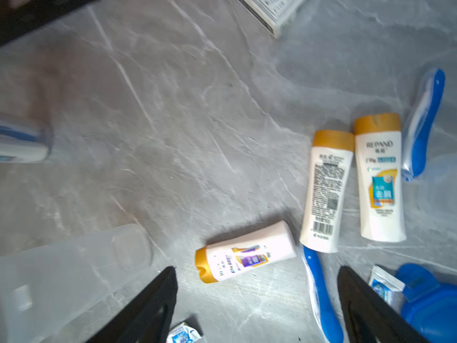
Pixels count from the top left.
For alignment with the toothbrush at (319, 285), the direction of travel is right.
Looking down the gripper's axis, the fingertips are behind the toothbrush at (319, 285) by seventy-three millimetres.
